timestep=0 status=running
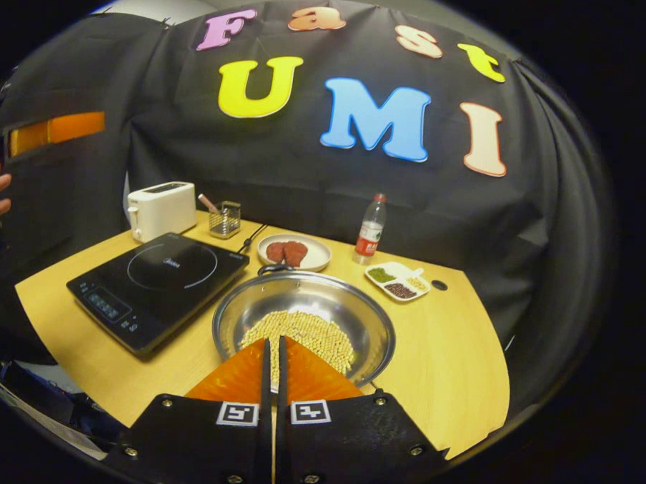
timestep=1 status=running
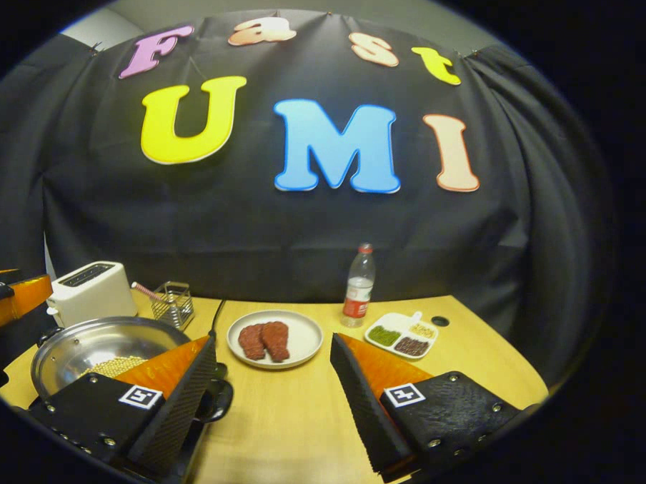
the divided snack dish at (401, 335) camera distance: 47.8 cm.
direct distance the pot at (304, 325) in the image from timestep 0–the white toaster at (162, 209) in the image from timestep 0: 49.6 cm.
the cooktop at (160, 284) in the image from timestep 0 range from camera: 31.7 cm.
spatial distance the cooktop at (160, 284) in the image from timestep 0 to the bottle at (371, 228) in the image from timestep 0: 53.5 cm.
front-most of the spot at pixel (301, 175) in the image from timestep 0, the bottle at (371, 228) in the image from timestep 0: The bottle at (371, 228) in the image from timestep 0.
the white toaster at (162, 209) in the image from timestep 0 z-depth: 50.0 cm.
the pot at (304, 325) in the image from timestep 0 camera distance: 38.2 cm.
